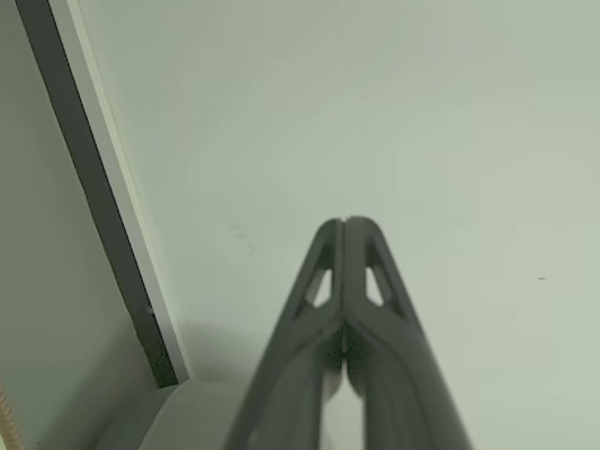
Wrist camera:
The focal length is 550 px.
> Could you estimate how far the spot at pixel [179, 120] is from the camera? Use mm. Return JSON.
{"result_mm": 665}
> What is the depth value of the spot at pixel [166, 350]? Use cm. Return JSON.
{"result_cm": 88.8}
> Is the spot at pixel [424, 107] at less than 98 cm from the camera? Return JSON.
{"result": true}
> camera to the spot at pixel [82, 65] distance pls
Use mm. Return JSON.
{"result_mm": 646}
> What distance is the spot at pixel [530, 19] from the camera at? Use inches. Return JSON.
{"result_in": 18.1}
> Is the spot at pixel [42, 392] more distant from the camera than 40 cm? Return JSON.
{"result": true}
